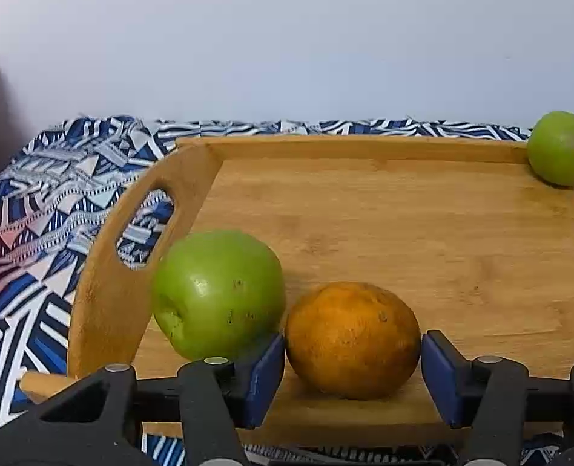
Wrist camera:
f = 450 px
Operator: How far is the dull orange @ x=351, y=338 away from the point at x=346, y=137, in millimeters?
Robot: 235
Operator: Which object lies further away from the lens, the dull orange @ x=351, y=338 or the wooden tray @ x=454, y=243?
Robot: wooden tray
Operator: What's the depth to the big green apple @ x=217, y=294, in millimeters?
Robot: 166
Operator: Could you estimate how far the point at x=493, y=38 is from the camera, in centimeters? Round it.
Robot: 45
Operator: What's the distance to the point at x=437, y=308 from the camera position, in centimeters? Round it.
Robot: 21
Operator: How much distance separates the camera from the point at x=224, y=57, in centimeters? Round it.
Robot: 49
